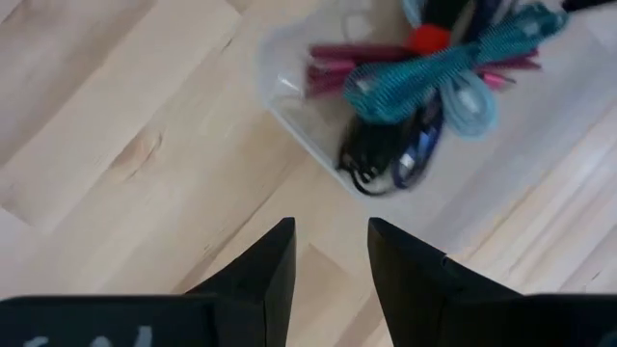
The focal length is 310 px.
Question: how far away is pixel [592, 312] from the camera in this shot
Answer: Close to 0.035m.

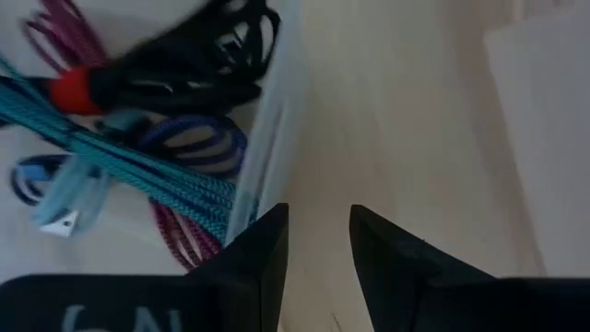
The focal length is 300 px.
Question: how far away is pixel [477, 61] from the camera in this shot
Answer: Close to 0.140m.

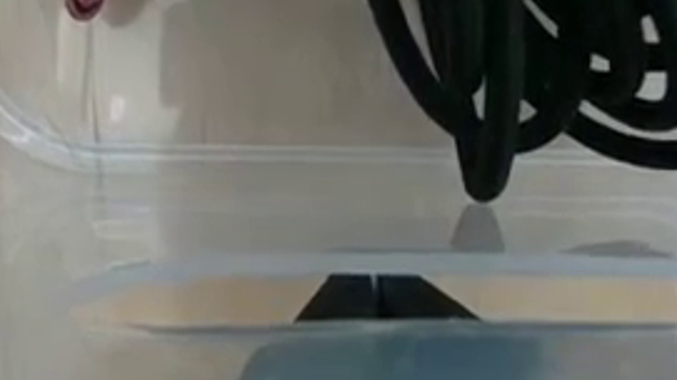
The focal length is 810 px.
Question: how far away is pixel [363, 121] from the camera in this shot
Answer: Close to 0.117m.

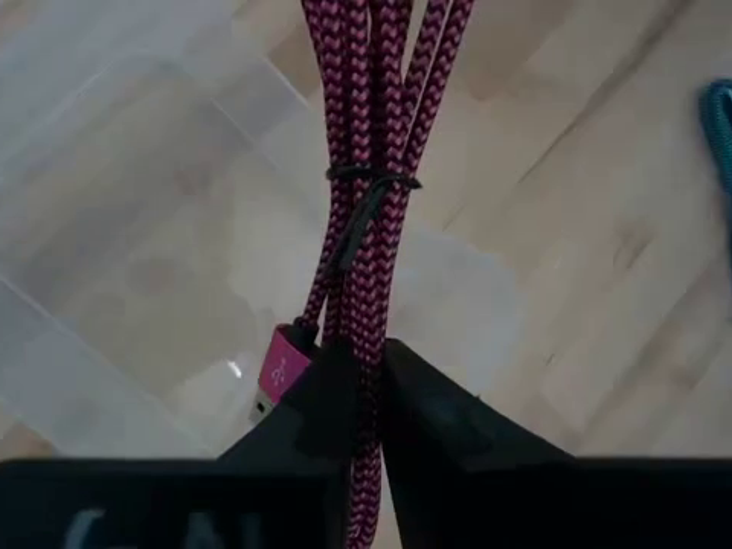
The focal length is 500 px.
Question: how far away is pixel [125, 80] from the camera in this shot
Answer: Close to 0.199m.

